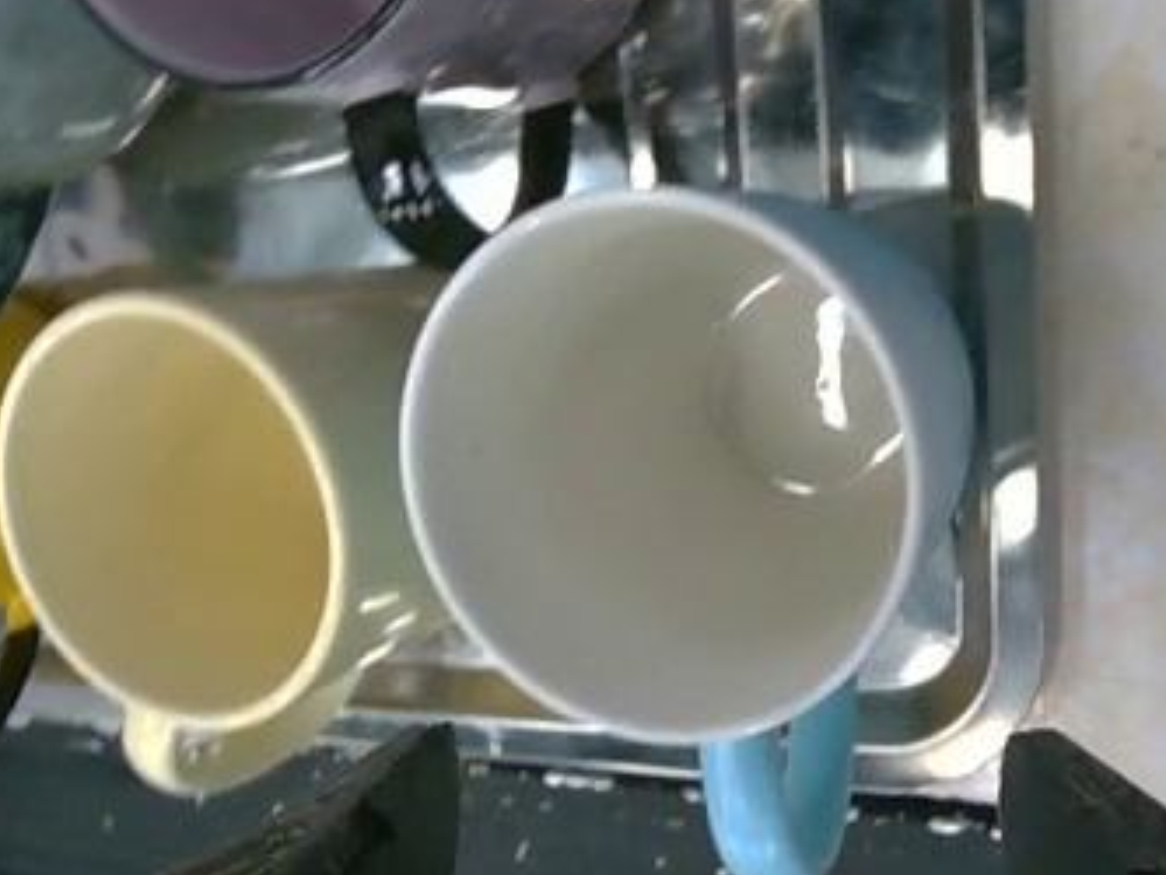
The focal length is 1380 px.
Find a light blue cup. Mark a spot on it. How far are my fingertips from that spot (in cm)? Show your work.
Where the fingertips would meet: at (728, 744), depth ≈ 14.9 cm
Light blue cup: at (688, 432), depth ≈ 28.4 cm
Ahead = object depth - fingertip depth = 28.4 - 14.9 = 13.5 cm
Right of the fingertips ≈ -1.2 cm
Down from the fingertips ≈ -4.6 cm
Distance = √(ahead² + right² + down²) = √(13.5² + (-1.2)² + (-4.6)²) = 14.3 cm
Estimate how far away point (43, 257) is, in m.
0.359
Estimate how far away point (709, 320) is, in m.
0.289
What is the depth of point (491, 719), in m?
0.337
